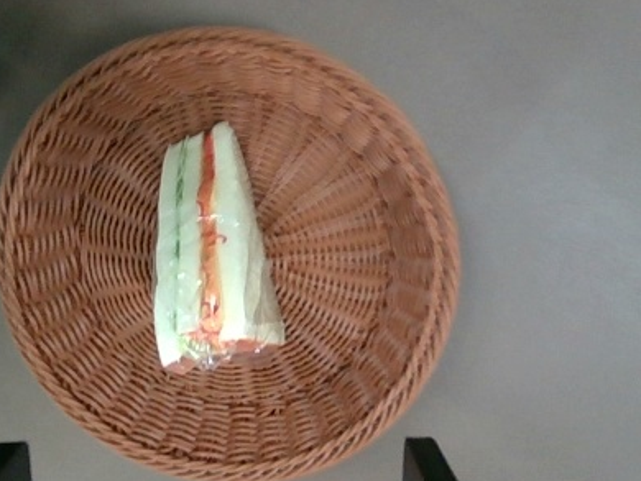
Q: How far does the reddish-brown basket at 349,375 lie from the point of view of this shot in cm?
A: 44 cm.
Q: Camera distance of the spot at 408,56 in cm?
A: Maybe 41 cm.
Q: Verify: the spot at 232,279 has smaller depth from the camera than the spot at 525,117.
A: yes
